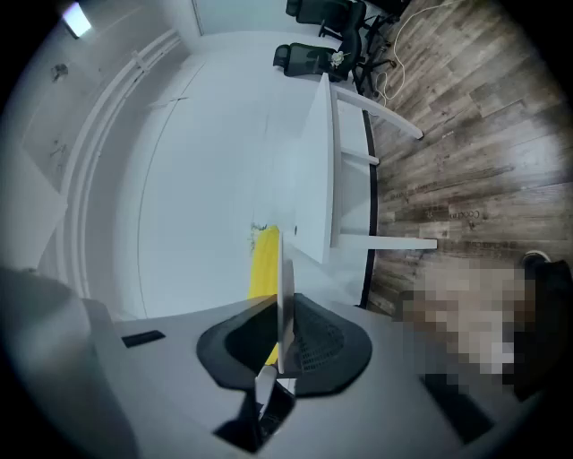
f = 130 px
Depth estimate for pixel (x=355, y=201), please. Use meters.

I'd estimate 1.152 meters.

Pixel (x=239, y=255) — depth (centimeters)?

Approximately 100.5 centimeters.

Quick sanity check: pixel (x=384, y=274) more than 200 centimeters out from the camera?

no

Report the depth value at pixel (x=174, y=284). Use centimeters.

It's 91.1 centimeters away.

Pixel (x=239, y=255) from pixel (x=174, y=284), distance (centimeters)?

My estimate is 67.1 centimeters.

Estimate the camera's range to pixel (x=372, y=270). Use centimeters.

Roughly 116.0 centimeters.

